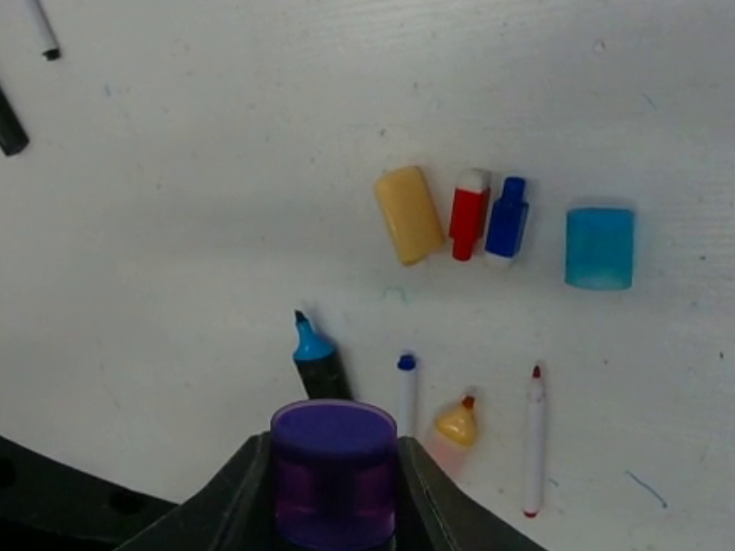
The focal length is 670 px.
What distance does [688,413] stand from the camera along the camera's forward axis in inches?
11.29

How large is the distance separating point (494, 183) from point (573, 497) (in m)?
0.163

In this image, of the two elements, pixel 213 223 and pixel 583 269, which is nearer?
pixel 583 269

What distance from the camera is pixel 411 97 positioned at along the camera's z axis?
0.986 ft

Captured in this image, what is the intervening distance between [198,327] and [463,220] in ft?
0.696

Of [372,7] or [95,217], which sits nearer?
[372,7]

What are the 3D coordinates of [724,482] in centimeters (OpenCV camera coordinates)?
(15.6, 9.0, 28.9)

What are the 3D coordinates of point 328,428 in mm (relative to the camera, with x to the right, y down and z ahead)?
(-8, 31, 133)

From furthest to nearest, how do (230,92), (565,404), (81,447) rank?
1. (81,447)
2. (230,92)
3. (565,404)

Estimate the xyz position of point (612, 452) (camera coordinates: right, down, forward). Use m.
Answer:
(0.115, 0.083, 0.311)

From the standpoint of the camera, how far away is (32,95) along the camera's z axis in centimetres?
43.4

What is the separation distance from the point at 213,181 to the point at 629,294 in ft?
0.749

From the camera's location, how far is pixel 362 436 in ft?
0.429

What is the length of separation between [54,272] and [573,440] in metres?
0.388

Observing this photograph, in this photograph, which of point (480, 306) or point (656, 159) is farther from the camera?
point (480, 306)

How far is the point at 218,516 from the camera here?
0.097 meters

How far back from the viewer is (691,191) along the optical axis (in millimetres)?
257

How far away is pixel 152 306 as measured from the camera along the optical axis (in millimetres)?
448

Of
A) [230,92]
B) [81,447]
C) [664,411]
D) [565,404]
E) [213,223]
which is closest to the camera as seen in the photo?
[664,411]

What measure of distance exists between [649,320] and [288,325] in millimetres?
198

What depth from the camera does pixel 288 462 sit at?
0.425ft

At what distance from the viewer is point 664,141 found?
0.255 m

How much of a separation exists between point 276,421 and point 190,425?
36.6cm
